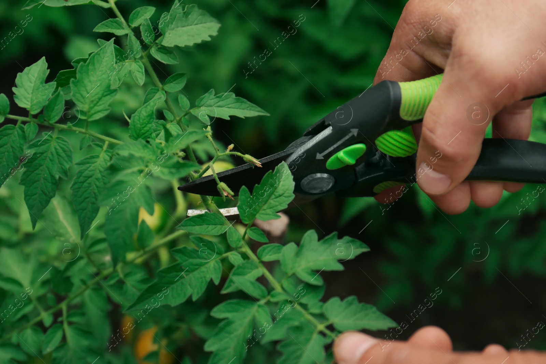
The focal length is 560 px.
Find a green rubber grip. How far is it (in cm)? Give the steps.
Location: (417, 96)
Edge pixels: (401, 117), (441, 73)
Size in the image = √((441 − 401)² + (117 − 73)²) = 59 px
True size ≈ 2.7 cm
Distance = focal length × true size ÷ size in the image = 560 × 2.7 ÷ 59 = 25.6 cm
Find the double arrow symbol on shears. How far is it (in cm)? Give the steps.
Location: (337, 144)
Edge pixels: (316, 159), (357, 129)
Size in the image = √((357 − 316)² + (159 − 129)²) = 51 px
True size ≈ 2.3 cm
Distance = focal length × true size ÷ size in the image = 560 × 2.3 ÷ 51 = 25.3 cm
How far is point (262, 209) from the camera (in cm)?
23.8
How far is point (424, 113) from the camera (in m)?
0.26
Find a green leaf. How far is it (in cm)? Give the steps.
Location: (186, 274)
Edge pixels: (127, 309), (221, 248)
Size in the image = √((221 − 127)² + (309 − 248)²) = 112 px
True size ≈ 4.6 cm
Distance = focal length × true size ÷ size in the image = 560 × 4.6 ÷ 112 = 23.0 cm
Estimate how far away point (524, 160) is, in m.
0.28
